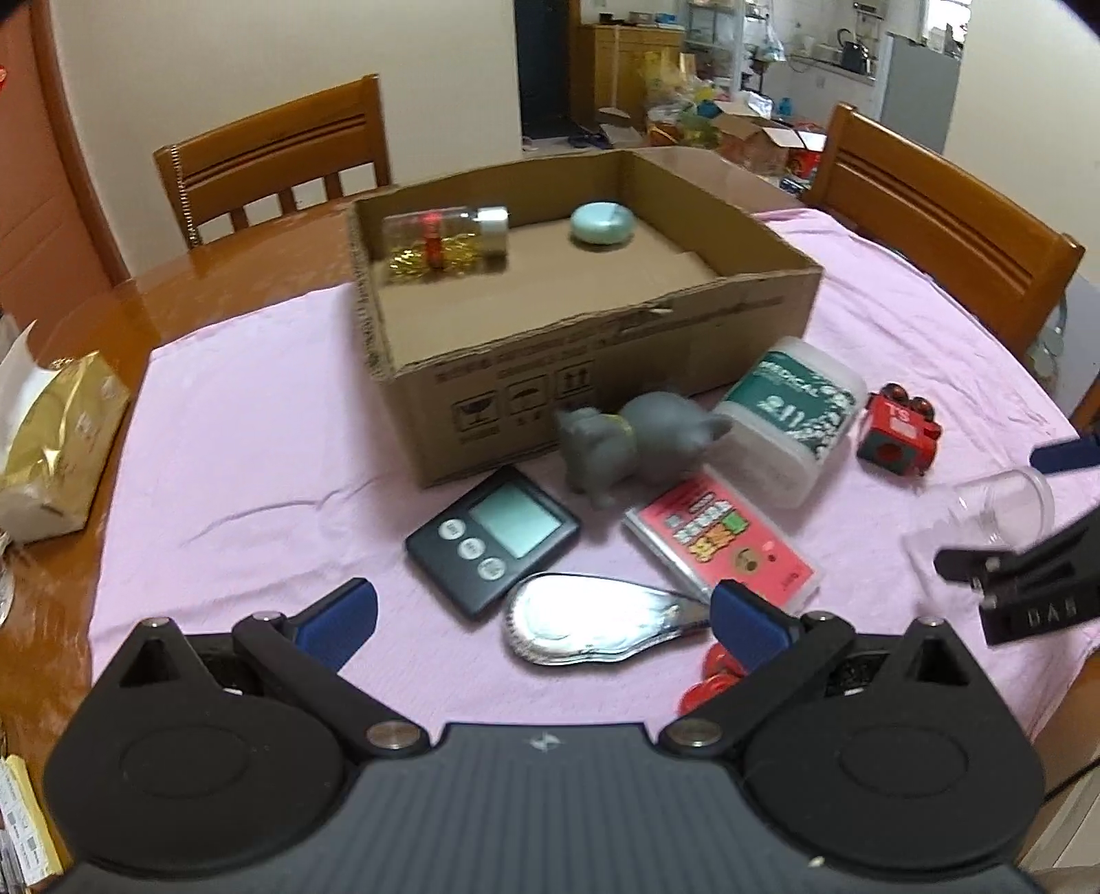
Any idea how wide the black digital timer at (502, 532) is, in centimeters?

Around 6.8 cm across.

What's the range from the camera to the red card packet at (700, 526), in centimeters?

Roughly 22.8 cm.

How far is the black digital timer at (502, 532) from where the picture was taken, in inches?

I'd say 9.1 in.

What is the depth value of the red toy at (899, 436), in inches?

About 9.4 in.

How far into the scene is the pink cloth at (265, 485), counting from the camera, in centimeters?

26.1 cm or so.

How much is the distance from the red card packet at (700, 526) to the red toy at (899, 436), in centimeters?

approx 13.6 cm

